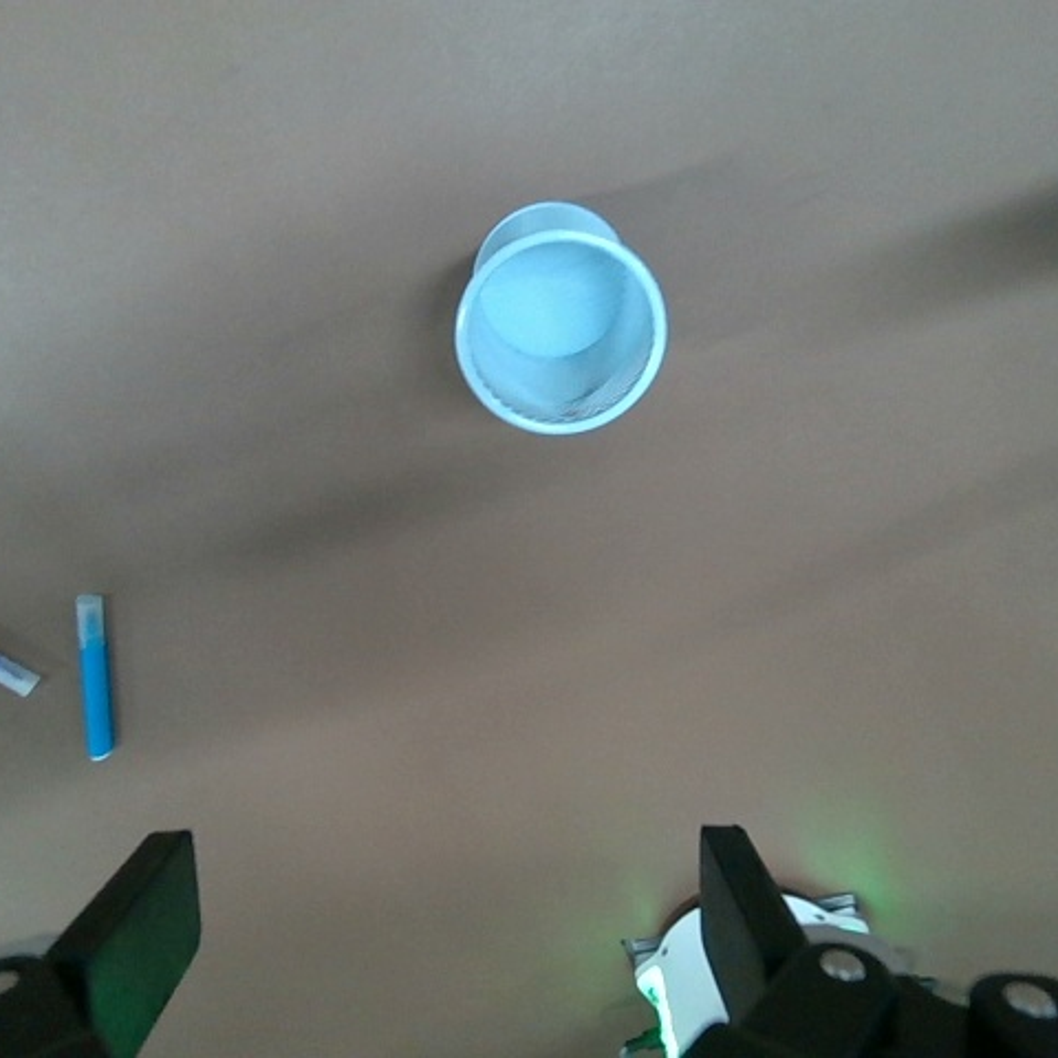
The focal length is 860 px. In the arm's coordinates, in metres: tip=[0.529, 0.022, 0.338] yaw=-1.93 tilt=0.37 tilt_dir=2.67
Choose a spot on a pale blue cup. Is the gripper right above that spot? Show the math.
Pale blue cup: at (560, 318)
Spot straight below the gripper: (499, 412)
Offset right in the picture: about 0.030 m
Offset up in the picture: about 0.021 m
Picture right, in the arm's axes = (cos(yaw), sin(yaw)) = (cos(-1.93), sin(-1.93)) = (-0.352, -0.936)
Picture up, in the arm's axes = (-sin(yaw), cos(yaw)) = (0.936, -0.352)
Move = offset right * picture right + offset up * picture up = 0.030 * (-0.352, -0.936) + 0.021 * (0.936, -0.352) = (0.009, -0.035) m
New position = tip + move = (0.529, 0.022) + (0.009, -0.035) = (0.538, -0.013) m
Length of the move = sqrt(0.009^2 + (-0.035)^2) = 0.036 m
Lined up (within 0.02 m)? 0.036 >= 0.02, so no
